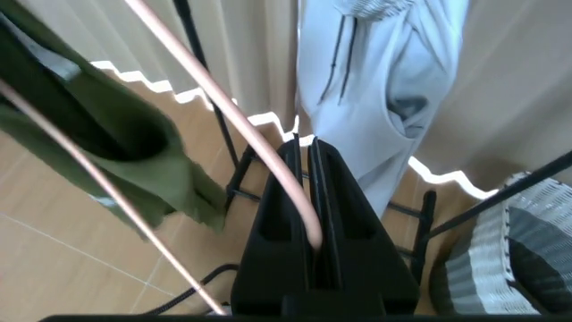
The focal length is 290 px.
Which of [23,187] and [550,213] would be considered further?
[23,187]

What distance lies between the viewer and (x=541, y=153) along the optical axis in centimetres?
83.3

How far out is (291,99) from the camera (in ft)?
3.420

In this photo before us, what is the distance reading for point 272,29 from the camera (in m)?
0.770

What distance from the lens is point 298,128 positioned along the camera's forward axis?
3.824 feet

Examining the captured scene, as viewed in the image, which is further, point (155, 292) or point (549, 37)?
point (155, 292)

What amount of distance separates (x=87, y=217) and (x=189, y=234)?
0.401 m

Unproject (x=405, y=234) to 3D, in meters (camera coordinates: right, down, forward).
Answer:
(0.429, 0.261, 1.036)

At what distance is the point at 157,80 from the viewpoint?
1.158 metres

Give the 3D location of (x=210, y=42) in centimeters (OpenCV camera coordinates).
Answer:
(-21.1, -34.0, 83.5)

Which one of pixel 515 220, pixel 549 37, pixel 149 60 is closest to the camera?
pixel 549 37

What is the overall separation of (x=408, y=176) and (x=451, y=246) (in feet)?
0.916

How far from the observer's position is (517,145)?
831 mm

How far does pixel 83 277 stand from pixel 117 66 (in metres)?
0.792

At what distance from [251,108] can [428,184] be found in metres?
0.725

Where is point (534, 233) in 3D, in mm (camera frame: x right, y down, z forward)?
(661, 190, 769)

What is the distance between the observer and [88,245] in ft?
3.477

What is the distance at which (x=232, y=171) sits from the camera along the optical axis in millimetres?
1149

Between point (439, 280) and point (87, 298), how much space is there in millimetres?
1159

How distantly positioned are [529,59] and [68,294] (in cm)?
148.0

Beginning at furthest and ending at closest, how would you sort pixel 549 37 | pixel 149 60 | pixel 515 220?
pixel 149 60, pixel 515 220, pixel 549 37

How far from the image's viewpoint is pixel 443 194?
108.5 cm

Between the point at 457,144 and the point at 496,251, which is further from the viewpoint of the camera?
the point at 457,144
